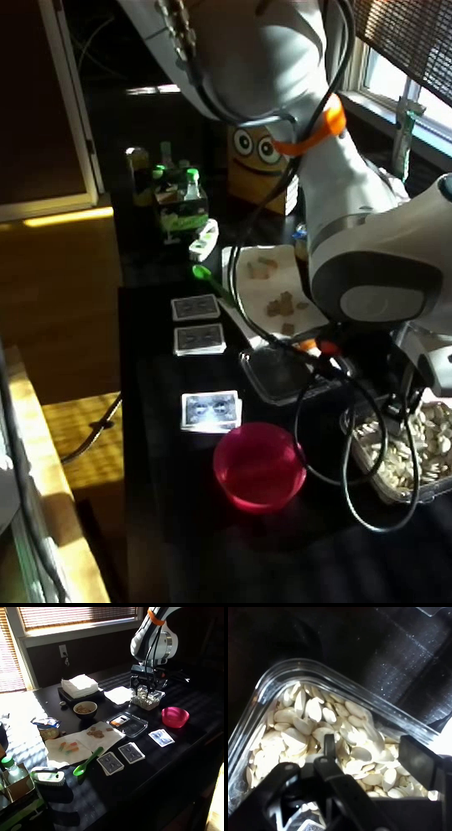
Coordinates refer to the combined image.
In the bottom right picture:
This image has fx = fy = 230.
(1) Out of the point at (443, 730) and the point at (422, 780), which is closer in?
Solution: The point at (422, 780).
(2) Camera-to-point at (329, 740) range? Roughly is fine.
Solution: 0.15 m.
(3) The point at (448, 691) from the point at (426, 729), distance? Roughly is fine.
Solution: 0.04 m.
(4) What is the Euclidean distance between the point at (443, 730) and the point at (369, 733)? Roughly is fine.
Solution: 0.10 m.
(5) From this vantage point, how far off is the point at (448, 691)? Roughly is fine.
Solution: 0.23 m.
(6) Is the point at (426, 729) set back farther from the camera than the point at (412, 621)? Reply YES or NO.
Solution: YES.
